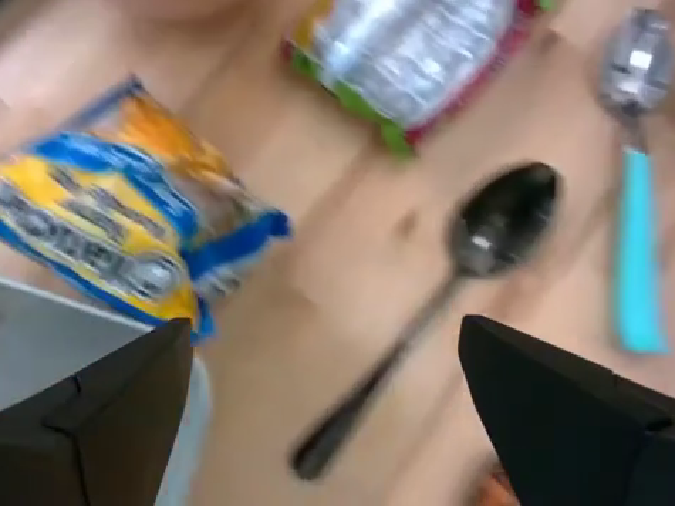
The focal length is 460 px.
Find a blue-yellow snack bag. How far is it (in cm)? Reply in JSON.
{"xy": [118, 201], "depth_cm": 20.0}
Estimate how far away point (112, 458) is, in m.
0.069
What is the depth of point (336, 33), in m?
0.236
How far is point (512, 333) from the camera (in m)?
0.093
